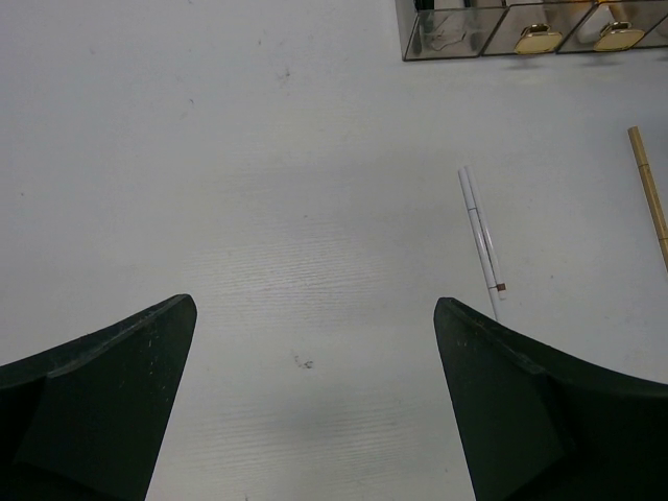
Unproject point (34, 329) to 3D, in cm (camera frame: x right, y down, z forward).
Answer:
(-25.2, 6.1, 34.6)

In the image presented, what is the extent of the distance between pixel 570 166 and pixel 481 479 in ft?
1.21

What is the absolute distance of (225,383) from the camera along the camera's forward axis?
0.34m

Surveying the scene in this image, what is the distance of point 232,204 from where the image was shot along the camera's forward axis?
1.213ft

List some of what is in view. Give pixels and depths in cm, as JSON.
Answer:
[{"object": "pencil", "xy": [479, 234], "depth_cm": 37.1}, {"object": "tan stick", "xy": [650, 194], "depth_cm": 38.0}]

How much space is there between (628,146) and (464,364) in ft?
1.30

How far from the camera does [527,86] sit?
0.40 metres

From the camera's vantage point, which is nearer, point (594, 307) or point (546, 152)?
point (594, 307)

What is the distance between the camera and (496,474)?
0.10 meters

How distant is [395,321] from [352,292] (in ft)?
0.15

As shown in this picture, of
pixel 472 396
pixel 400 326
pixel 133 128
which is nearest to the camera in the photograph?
pixel 472 396

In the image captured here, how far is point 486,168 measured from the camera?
1.256 ft

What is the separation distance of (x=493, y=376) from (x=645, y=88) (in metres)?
0.46

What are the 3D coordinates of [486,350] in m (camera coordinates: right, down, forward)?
(0.039, 0.023, 0.101)

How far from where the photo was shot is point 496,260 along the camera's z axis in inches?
14.45

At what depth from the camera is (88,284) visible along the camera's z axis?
0.35 m

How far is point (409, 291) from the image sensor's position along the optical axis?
361 millimetres
